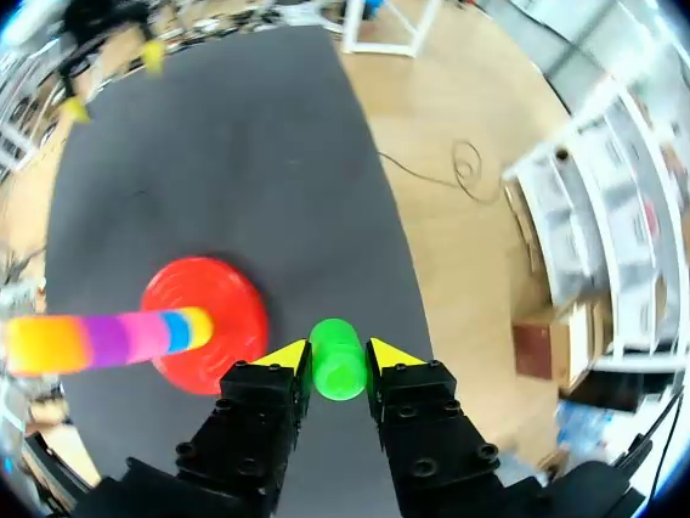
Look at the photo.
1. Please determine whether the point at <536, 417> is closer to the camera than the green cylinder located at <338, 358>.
No.
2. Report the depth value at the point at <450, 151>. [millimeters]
About 1258 millimeters from the camera.
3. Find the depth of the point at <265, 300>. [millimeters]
296 millimeters.
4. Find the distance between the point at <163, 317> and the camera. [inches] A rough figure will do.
7 inches or so.
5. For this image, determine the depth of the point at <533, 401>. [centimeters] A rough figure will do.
108 centimeters.
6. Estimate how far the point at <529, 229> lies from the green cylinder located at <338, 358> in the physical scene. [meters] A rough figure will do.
Around 1.58 meters.
